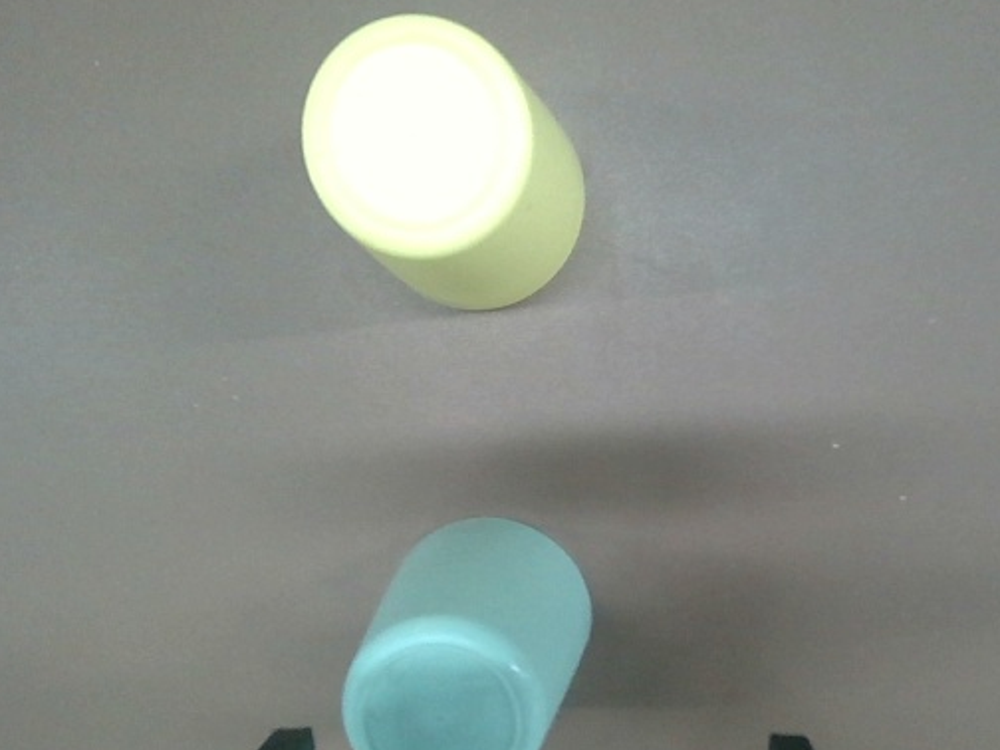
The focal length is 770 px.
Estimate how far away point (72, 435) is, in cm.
28.0
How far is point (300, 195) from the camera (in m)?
0.265
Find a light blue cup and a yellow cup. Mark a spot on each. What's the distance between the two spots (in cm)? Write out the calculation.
Light blue cup: at (465, 663), depth: about 19.9 cm
Yellow cup: at (439, 161), depth: about 18.2 cm
Gap across the image: about 12.4 cm
Depth gap = 19.9 - 18.2 = 1.7 cm
Total distance = sqrt(gap across the image^2 + depth gap^2) = sqrt(12.4^2 + 1.7^2) = 12.5 cm
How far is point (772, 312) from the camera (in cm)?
26.9
